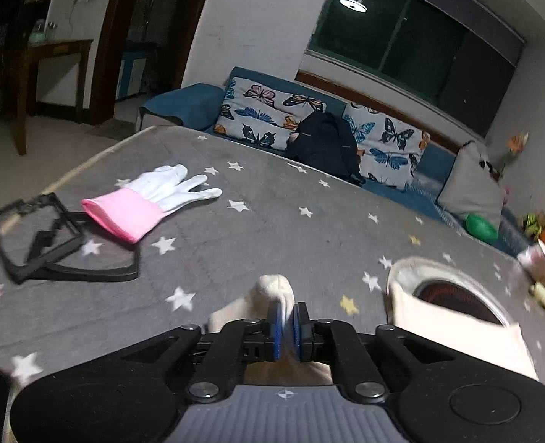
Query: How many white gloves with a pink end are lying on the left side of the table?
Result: one glove
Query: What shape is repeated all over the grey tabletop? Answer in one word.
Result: stars
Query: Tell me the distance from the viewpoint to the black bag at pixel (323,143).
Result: Around 1.475 m
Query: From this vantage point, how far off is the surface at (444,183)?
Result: Around 1.831 m
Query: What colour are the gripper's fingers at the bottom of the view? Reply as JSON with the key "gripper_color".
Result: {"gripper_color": "black"}
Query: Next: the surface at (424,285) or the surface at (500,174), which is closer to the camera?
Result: The surface at (424,285)
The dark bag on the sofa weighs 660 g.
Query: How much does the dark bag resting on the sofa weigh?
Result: 660 g
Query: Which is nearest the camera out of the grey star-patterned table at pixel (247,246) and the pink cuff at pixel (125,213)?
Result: The pink cuff
